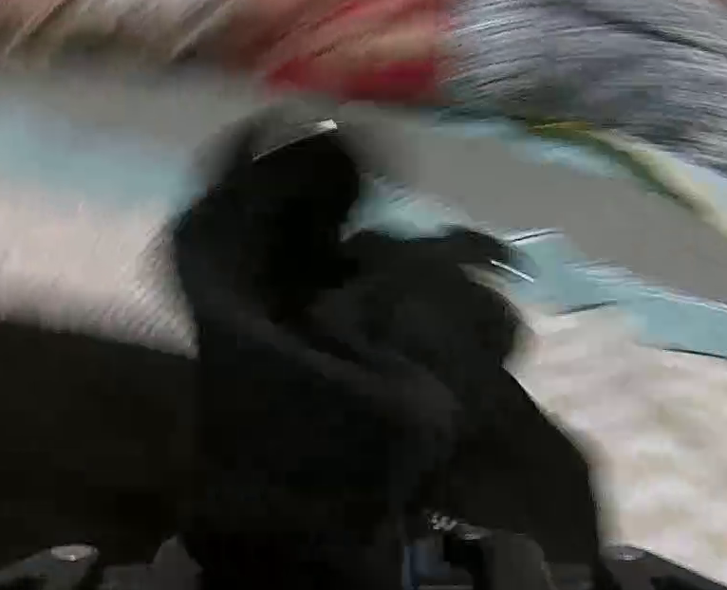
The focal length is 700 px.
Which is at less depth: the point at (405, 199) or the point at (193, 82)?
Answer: the point at (405, 199)
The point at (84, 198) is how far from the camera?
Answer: 0.489 m
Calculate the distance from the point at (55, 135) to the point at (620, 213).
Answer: 0.512 m
